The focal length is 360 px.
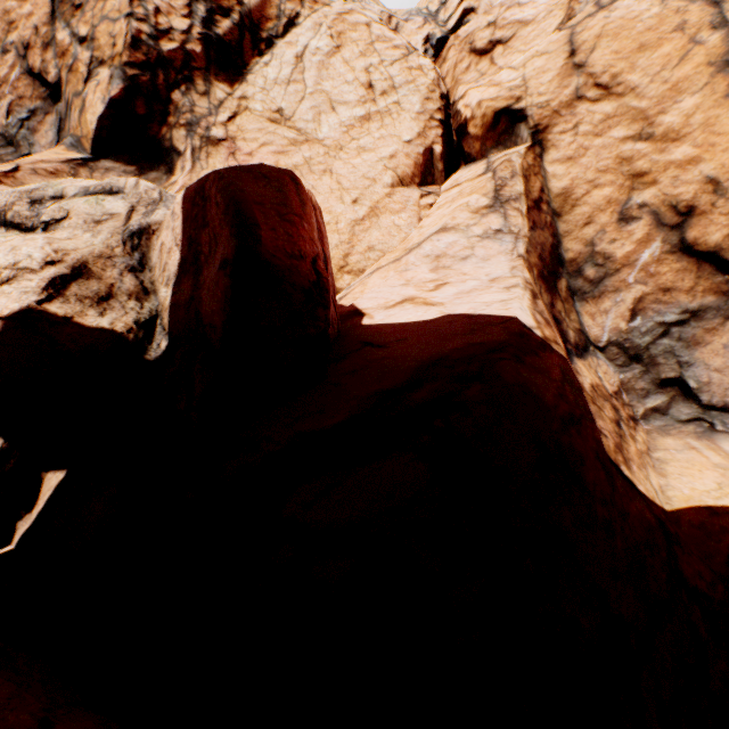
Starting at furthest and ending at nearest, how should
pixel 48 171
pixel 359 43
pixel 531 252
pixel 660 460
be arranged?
pixel 359 43
pixel 48 171
pixel 531 252
pixel 660 460

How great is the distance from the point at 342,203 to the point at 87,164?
1014cm

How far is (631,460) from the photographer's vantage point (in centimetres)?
895

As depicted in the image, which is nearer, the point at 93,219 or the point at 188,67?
the point at 93,219

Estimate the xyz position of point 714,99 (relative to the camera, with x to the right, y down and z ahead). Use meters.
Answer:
(11.49, -8.68, 11.95)

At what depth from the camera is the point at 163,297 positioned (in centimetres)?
703

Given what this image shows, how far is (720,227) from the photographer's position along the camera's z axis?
38.0 ft

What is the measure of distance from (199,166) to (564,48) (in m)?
15.3

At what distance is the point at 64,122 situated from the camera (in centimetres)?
1619

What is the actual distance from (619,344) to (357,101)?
50.9ft

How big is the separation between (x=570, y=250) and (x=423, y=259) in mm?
6434

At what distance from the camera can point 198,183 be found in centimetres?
627

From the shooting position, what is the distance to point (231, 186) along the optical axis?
17.2 feet

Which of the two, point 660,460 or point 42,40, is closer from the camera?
point 660,460

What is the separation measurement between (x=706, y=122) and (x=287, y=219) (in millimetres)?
15253

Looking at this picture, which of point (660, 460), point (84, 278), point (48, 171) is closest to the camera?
point (84, 278)

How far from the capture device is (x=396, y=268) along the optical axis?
1110 cm

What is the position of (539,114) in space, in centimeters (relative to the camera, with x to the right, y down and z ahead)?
(688, -983, 1434)

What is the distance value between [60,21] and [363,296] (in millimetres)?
19687

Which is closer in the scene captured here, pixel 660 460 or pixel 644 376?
pixel 660 460

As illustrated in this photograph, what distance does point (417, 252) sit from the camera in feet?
36.6

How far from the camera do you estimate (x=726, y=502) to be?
8477 mm

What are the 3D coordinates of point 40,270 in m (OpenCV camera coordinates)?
(-5.47, -1.59, 6.15)
